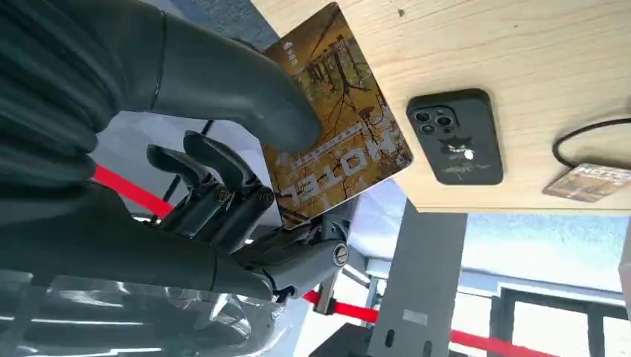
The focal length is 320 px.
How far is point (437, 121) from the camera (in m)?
0.31
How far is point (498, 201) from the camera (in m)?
0.42
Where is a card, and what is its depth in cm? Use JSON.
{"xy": [592, 181], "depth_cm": 33.0}
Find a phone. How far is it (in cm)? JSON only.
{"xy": [450, 117], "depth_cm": 30.3}
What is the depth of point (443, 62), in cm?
27.1
